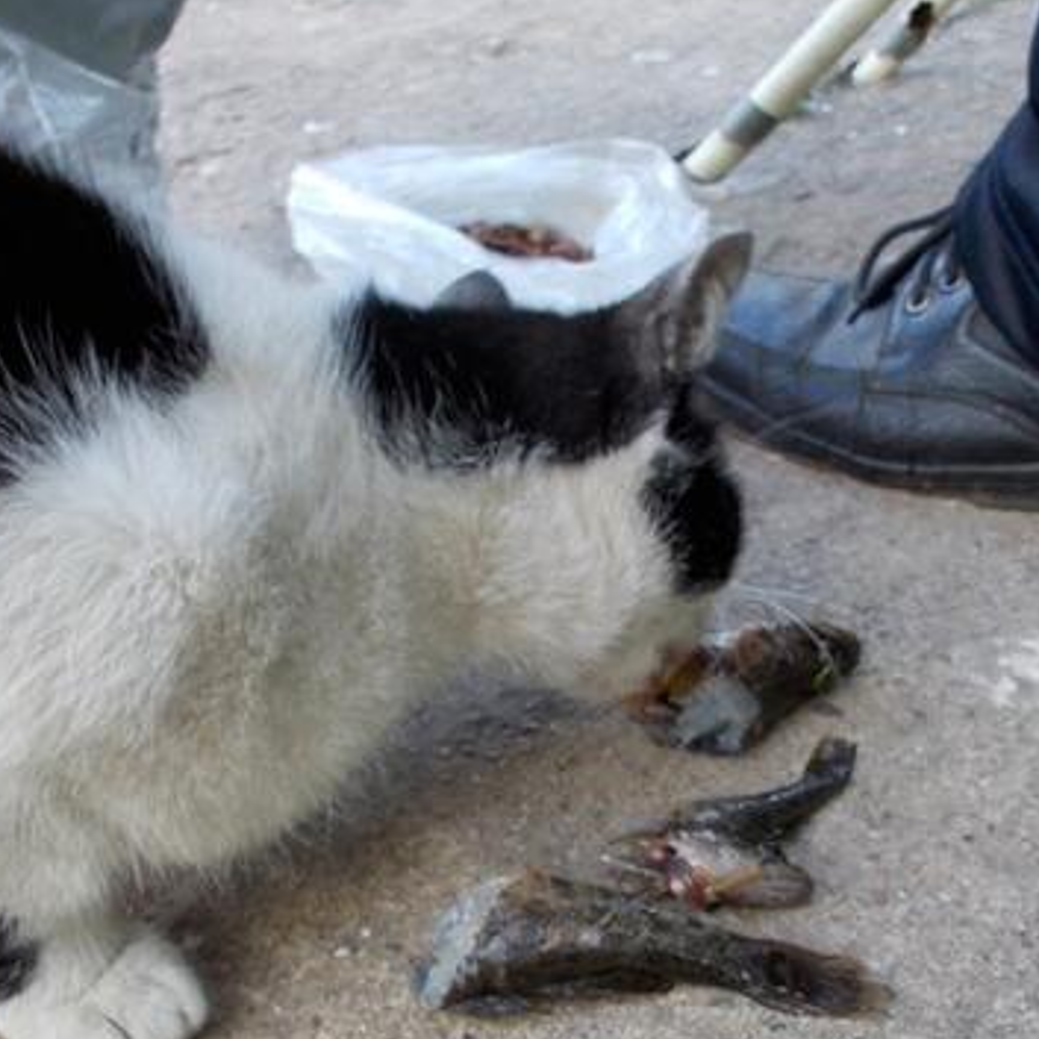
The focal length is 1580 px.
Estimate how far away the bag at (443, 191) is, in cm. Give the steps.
Opposite edges: (290, 236), (712, 219)
Real span ≈ 18.8 cm
Apparent span = √((712 - 290)² + (236 - 219)²) = 422 px
Distance = focal length × real span / apparent span = 1580 × 18.8 / 422 = 70.4 cm
